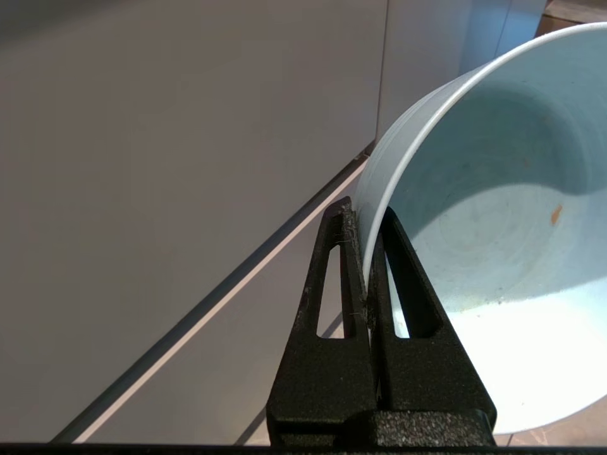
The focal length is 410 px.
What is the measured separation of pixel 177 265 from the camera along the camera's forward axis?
1.124 ft

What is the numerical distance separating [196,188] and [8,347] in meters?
0.157

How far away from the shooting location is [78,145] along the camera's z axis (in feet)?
0.786

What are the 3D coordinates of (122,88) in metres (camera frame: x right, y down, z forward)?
(-0.105, -0.081, 0.246)

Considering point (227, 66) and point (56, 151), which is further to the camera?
point (227, 66)

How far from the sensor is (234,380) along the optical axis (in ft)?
1.683

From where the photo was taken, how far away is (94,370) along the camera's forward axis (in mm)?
316

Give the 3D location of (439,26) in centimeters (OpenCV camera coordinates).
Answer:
(18.6, -27.5, 56.3)

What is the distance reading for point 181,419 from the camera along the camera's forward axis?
444mm

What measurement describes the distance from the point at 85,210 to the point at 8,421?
149mm

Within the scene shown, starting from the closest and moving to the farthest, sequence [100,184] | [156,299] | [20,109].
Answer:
1. [20,109]
2. [100,184]
3. [156,299]

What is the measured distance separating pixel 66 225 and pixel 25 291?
45mm

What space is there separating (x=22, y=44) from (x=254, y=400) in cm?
51.9

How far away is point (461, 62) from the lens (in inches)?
27.57

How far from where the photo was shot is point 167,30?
25.1 cm

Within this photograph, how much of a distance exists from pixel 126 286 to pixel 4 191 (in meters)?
0.112

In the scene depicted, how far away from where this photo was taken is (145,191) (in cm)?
28.8

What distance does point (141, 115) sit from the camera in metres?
0.263

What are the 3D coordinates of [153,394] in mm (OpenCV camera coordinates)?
(-139, 154, 384)

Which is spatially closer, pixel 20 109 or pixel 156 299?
pixel 20 109

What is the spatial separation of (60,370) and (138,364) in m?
0.078

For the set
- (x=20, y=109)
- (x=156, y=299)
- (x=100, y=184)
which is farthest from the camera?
(x=156, y=299)

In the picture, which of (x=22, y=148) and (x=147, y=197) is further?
(x=147, y=197)
